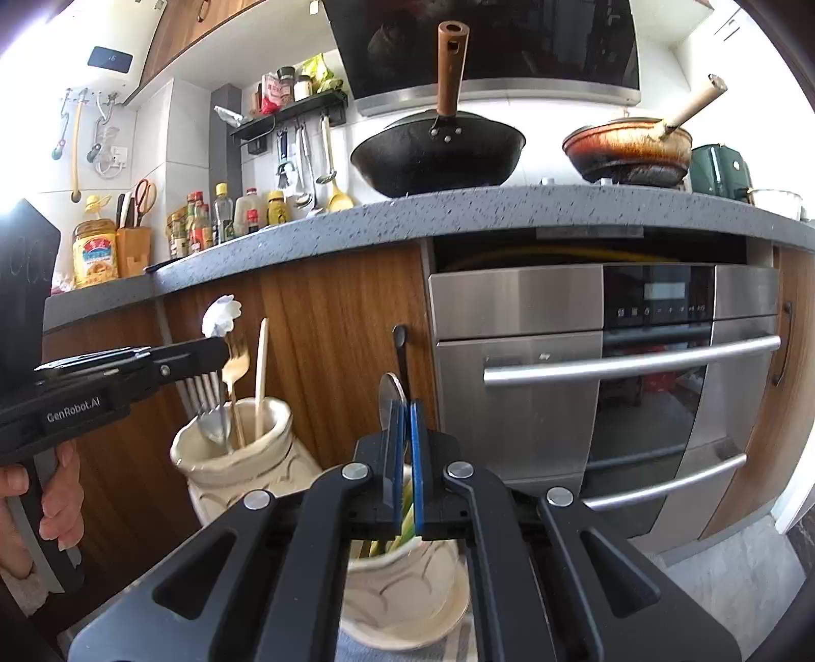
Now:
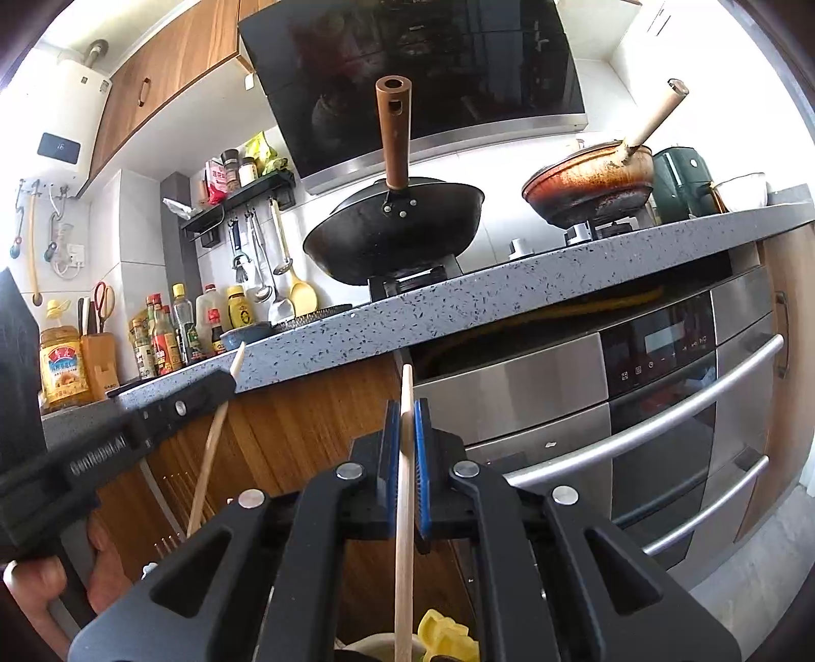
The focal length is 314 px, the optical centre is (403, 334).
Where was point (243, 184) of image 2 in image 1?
[297, 98]
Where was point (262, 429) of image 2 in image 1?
[292, 301]
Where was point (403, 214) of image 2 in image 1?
[447, 139]
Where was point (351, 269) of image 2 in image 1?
[393, 182]
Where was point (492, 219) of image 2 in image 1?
[532, 166]
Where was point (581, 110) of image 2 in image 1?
[636, 86]
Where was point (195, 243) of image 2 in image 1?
[241, 150]
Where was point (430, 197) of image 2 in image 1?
[475, 130]
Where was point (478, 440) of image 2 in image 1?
[481, 336]
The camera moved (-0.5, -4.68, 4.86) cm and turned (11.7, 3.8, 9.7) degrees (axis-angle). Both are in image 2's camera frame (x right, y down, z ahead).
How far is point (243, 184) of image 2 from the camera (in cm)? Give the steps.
Match in image 1: (297, 98)
Lens distortion: too large to triangulate
Estimated depth ~ 76.3 cm
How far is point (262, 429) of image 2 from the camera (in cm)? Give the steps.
Match in image 1: (292, 301)
Lens distortion: too large to triangulate
Estimated depth ~ 32.0 cm
